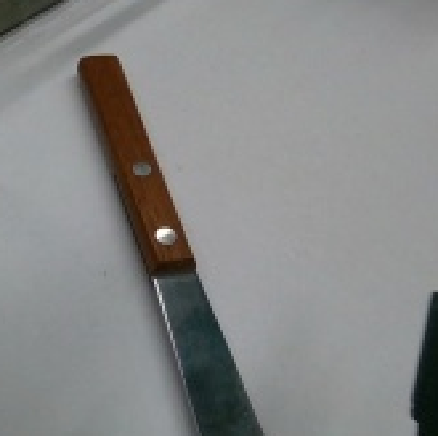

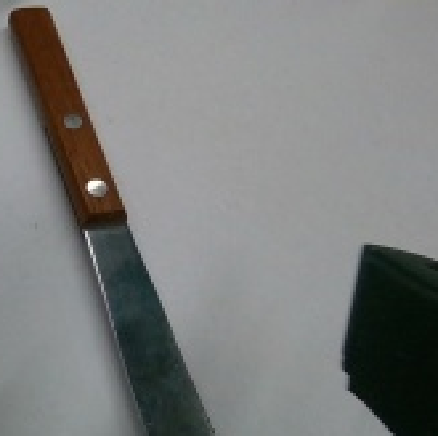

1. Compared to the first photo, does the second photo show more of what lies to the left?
No
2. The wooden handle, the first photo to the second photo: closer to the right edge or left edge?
Left edge
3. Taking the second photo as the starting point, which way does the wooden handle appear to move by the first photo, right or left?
Right
